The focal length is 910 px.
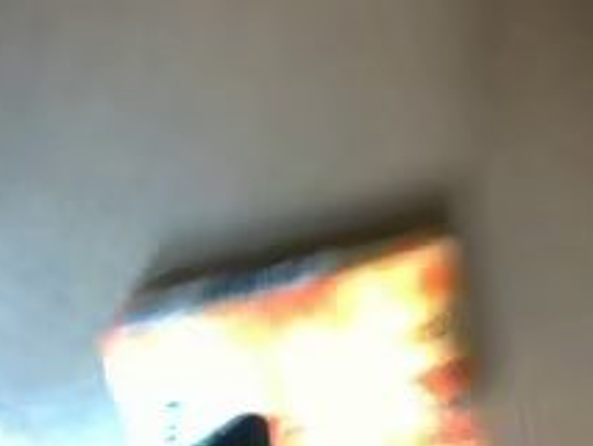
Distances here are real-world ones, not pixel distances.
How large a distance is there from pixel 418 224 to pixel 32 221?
0.296ft

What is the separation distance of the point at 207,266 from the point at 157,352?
2.7 centimetres

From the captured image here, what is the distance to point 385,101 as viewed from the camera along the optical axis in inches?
8.87

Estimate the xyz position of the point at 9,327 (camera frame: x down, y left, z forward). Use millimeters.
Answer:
(23, 64, 235)

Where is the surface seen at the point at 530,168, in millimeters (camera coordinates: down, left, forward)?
(-14, -60, 227)

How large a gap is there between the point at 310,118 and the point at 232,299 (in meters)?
0.047

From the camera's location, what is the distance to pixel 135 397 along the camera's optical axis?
8.51 inches

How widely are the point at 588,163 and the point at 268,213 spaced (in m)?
0.082

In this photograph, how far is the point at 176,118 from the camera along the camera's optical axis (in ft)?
0.745

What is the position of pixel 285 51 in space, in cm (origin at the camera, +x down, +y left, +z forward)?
(-4.2, 0.2, 22.4)

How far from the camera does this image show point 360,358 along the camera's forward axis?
0.215 meters

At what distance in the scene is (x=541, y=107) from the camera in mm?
225

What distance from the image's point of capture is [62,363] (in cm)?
23.7

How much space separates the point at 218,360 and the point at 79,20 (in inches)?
3.33

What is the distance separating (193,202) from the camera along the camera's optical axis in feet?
0.755

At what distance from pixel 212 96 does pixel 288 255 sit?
43 mm

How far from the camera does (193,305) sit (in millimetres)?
219

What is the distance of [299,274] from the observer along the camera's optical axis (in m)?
0.220
